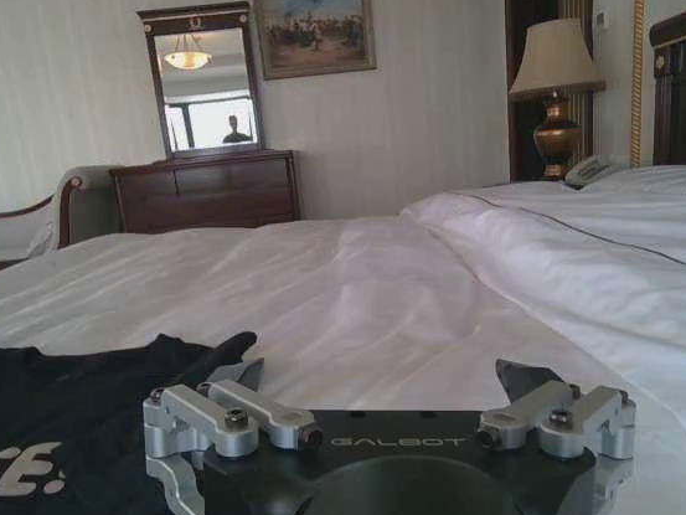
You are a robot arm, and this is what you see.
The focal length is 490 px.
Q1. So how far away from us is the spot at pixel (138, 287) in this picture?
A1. 90.7 cm

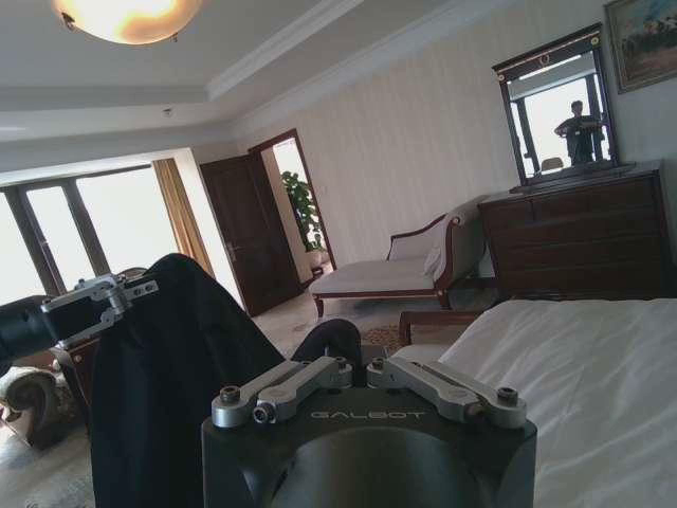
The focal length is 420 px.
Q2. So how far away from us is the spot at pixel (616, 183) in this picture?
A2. 265.2 cm

